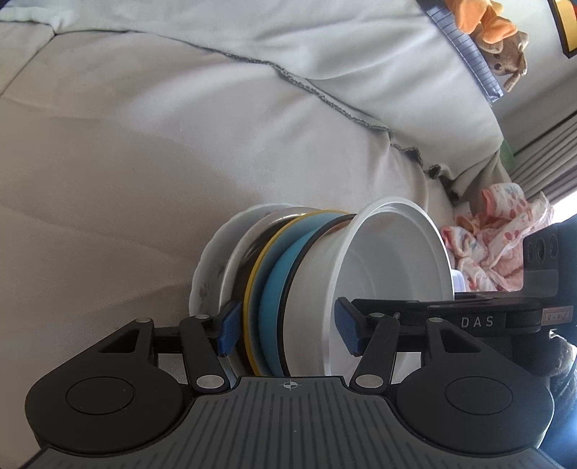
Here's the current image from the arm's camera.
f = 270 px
nearer the camera? point (x=131, y=138) or point (x=132, y=308)

Point (x=132, y=308)

How far is point (x=131, y=138) from point (x=501, y=279)? Measure in inches.

30.2 inches

Which one is more in the foreground, point (x=501, y=279) or point (x=449, y=312)?

Point (x=449, y=312)

how far between point (x=434, y=53) and point (x=449, y=312)
Measure in inches.

21.2 inches

Point (x=102, y=300) to point (x=132, y=308), how far? Measure in inches.

1.0 inches

At what distance from the camera does point (x=434, y=53) appear? Measure in inches.

15.6 inches

What depth does the camera see point (x=97, y=84) at? Measure in inches.

8.1 inches

